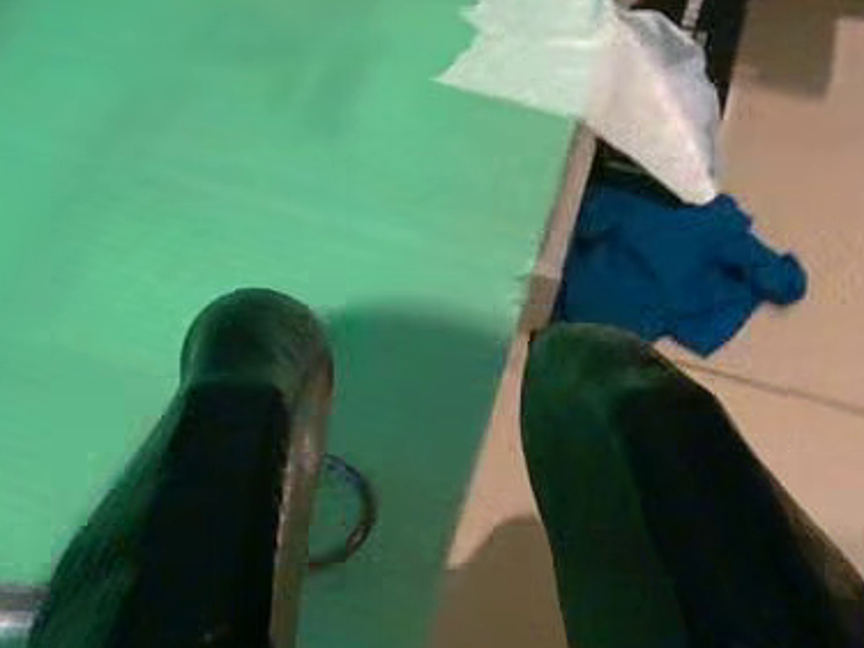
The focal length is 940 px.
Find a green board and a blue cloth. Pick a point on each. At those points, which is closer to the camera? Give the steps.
Green board: pixel (31, 35), depth: about 25.4 cm
Blue cloth: pixel (655, 268), depth: about 84.7 cm
Depths: 25.4 < 84.7
Closer: green board
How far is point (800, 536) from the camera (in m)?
0.065
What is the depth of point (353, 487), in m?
0.175
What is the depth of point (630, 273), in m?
0.845
